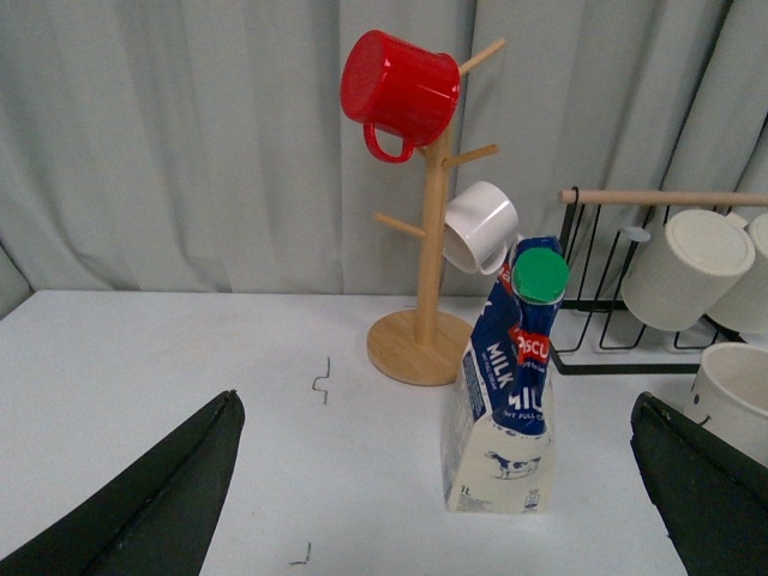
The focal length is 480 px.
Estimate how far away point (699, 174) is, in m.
0.513
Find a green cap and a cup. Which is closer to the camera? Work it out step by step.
Green cap: at (540, 273), depth ≈ 26.9 cm
Cup: at (401, 87), depth ≈ 34.6 cm
Compare the depths: 26.9 < 34.6
Closer: green cap
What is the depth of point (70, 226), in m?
0.568
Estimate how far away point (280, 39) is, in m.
0.445
